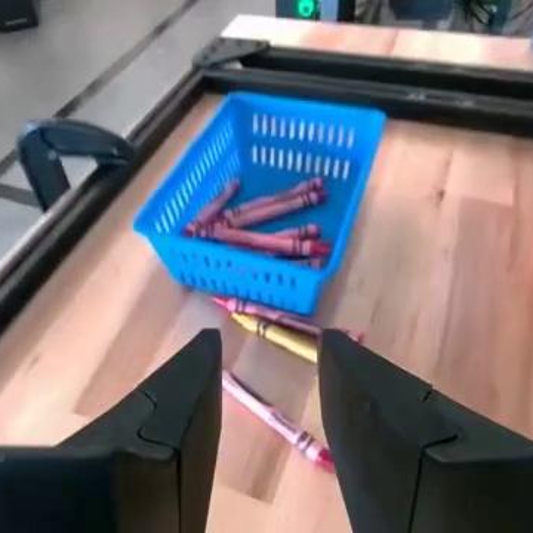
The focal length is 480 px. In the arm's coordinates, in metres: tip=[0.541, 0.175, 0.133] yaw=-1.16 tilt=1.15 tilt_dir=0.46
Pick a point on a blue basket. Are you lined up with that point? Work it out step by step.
Blue basket: pixel (200, 243)
Where the gripper would land if lowered straight down: below the picture
Gap right in the picture ≈ -0.033 m
Gap up in the picture ≈ 0.124 m
Picture right, in the arm's axes = (cos(yaw), sin(yaw)) = (cos(-1.16), sin(-1.16)) = (0.399, -0.917)
Picture up, in the arm's axes = (-sin(yaw), cos(yaw)) = (0.917, 0.399)
Move = gap right * picture right + gap up * picture up = -0.033 * (0.399, -0.917) + 0.124 * (0.917, 0.399) = (0.101, 0.080) m
Goal = tip + move = (0.541, 0.175) + (0.101, 0.080) = (0.642, 0.255) m
Length of the move = sqrt(0.101^2 + 0.080^2) = 0.129 m
Lined up (within 0.02 m)? 0.129 >= 0.02, so no
